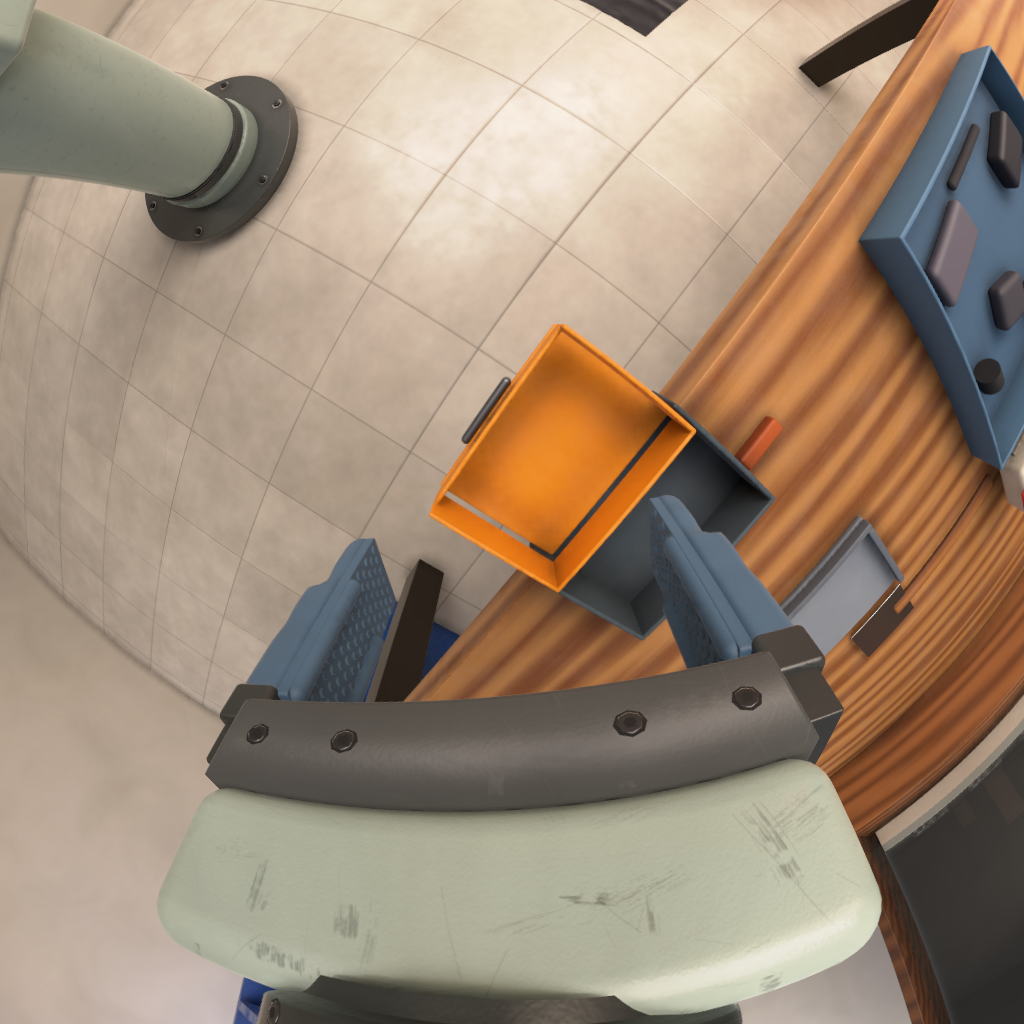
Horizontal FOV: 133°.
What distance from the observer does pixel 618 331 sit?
93.7 cm

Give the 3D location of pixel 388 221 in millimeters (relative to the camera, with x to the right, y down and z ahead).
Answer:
(-278, -655, 821)

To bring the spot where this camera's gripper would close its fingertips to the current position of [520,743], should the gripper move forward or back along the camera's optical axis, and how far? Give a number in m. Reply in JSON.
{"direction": "back", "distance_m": 0.097}

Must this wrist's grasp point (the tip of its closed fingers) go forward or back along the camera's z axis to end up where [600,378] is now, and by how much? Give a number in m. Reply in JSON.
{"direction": "forward", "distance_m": 0.130}

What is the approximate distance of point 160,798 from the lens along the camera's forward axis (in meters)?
1.066

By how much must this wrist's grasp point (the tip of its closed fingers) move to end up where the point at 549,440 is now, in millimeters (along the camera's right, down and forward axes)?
(25, -64, 148)

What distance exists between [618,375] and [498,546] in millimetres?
140

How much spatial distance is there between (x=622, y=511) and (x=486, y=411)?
0.345 ft

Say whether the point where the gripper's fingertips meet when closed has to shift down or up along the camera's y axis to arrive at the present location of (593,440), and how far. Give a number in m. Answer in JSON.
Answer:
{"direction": "up", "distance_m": 0.064}

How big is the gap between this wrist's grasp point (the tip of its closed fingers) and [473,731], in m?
0.096

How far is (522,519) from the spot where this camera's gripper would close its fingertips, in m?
0.174

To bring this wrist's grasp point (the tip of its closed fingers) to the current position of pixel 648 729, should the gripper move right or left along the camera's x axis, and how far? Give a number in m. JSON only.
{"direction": "right", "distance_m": 0.018}

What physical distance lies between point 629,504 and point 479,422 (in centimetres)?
10.6

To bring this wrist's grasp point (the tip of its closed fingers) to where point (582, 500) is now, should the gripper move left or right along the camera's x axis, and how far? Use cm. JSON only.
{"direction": "right", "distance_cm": 5.1}

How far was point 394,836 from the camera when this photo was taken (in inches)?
1.69

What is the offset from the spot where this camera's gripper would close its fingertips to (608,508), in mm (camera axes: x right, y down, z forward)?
(64, -17, 140)

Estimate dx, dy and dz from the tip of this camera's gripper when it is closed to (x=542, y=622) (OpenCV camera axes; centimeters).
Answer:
(2.6, 8.3, 22.7)

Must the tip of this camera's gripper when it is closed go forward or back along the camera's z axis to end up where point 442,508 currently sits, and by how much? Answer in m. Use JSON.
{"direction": "forward", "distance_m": 0.131}

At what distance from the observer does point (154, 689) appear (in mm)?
1397

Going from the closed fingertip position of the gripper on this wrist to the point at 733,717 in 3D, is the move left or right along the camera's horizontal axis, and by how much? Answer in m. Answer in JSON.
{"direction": "right", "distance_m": 0.030}
